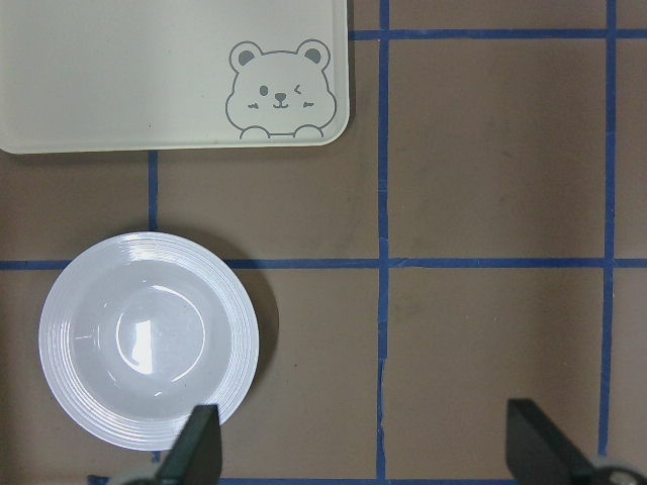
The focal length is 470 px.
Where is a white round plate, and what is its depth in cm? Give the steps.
Pixel: (72, 333)
Edge pixels: (48, 386), (246, 292)
Size in pixels = √((246 - 48)² + (386 - 292)²) = 219 px
True size ≈ 22.4 cm
Depth = focal length × true size / size in pixels = 470 × 22.4 / 219 = 48.1 cm
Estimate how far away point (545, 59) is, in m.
0.49
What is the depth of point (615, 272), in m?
0.50
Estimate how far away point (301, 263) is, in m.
0.50
